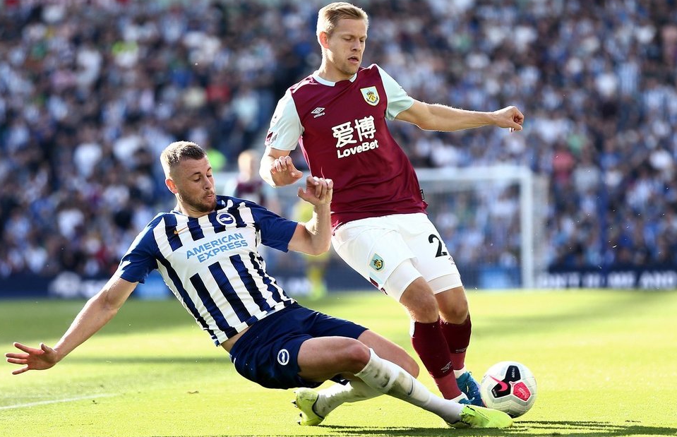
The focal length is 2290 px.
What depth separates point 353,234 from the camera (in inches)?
555

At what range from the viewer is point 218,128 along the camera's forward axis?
5214 centimetres

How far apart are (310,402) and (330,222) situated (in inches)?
49.2

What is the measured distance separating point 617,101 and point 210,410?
3618 cm

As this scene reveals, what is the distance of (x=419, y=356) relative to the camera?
1358 cm

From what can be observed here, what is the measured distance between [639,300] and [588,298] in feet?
4.87

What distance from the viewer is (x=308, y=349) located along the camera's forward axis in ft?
40.0

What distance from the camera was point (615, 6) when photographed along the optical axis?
5456 cm

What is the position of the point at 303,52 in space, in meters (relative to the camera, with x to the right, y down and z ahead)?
(-0.83, -3.96, 54.79)

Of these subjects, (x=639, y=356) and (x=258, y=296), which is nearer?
(x=258, y=296)

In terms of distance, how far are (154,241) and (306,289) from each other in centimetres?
3251

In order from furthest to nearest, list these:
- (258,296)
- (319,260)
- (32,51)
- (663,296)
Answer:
(32,51) > (319,260) > (663,296) > (258,296)

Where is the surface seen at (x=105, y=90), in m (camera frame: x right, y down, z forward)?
(-5.56, -3.05, 54.72)

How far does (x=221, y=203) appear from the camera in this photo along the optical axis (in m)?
13.2

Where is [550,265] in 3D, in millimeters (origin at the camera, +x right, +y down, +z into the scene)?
(4025, 885, 43540)

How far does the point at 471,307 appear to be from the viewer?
3449cm

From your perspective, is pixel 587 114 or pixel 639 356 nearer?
pixel 639 356

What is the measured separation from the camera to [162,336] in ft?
89.3

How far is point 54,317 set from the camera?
34180 millimetres

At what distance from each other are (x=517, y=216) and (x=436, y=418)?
32286 mm

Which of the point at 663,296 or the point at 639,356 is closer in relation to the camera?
the point at 639,356

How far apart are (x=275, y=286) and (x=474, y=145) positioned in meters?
37.3

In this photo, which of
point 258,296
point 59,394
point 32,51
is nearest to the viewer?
point 258,296
